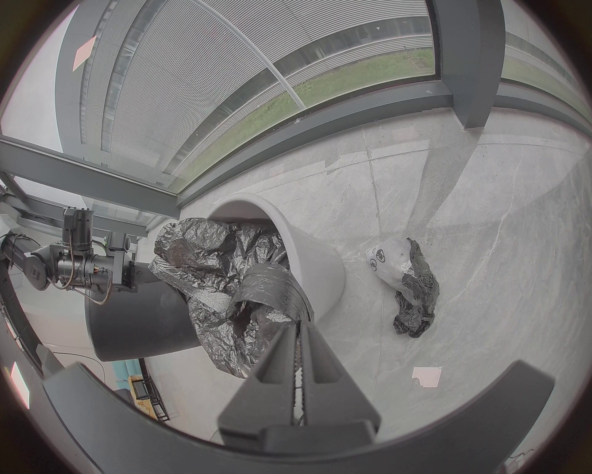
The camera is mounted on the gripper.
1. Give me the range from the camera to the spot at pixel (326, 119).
377 millimetres
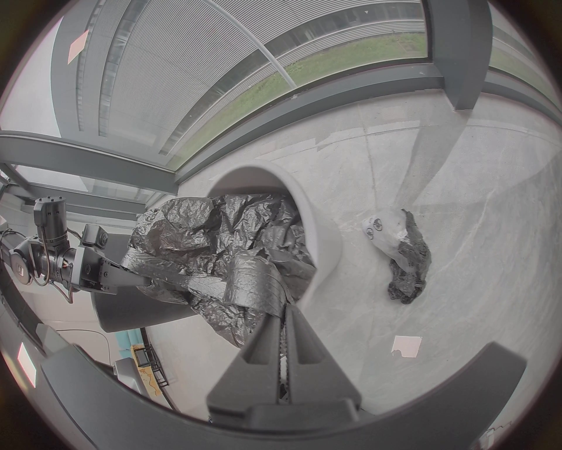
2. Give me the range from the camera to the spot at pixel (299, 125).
433 millimetres
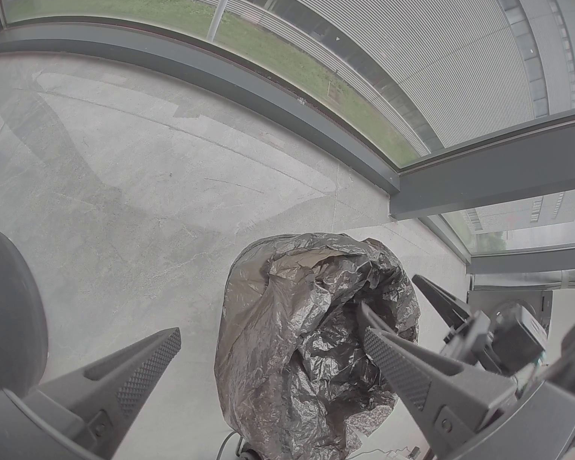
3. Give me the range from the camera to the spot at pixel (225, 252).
335 millimetres
